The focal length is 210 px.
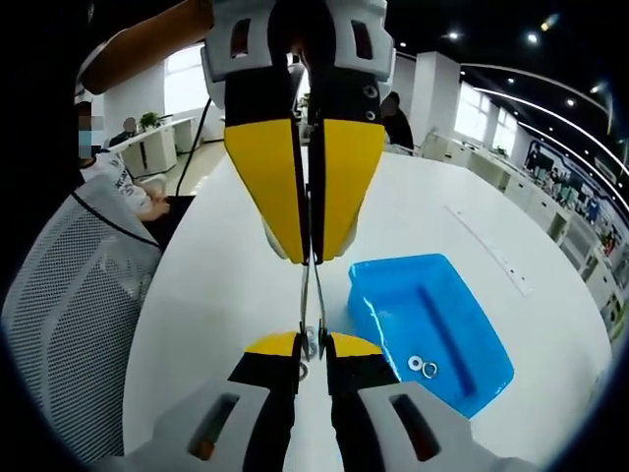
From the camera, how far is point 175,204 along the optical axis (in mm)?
725

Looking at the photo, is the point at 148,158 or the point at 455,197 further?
the point at 148,158

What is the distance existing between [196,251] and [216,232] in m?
0.05

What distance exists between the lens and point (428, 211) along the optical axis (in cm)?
40.6

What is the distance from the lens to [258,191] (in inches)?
2.39

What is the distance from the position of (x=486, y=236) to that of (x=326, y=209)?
0.47 metres

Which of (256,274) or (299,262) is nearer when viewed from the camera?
(299,262)

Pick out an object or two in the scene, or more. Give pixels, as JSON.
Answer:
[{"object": "tweezers", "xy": [306, 300]}]

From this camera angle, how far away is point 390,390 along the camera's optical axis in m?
0.05

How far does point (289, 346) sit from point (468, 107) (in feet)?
18.75

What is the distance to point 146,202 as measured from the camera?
64.2cm

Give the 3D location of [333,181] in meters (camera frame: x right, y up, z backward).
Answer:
(0.005, 0.019, -0.064)

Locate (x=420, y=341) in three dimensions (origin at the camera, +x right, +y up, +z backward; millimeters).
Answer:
(106, -104, -177)

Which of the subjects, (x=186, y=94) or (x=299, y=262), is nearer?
(x=299, y=262)

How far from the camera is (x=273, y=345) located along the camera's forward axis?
8.6 centimetres

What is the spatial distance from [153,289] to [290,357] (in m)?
0.23

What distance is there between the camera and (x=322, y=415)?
123mm

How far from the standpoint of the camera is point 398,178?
54.8 centimetres
